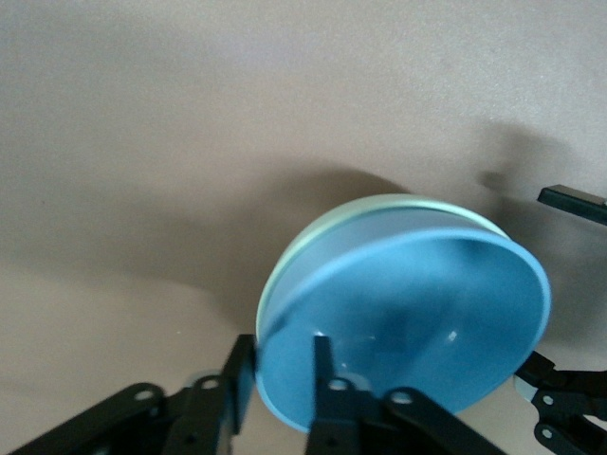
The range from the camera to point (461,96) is 0.185 metres.
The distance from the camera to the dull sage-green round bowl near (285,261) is 0.155 metres.
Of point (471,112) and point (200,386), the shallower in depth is point (200,386).
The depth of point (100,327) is 0.236 metres.
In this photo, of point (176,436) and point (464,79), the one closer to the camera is point (176,436).
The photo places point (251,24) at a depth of 0.168 metres.
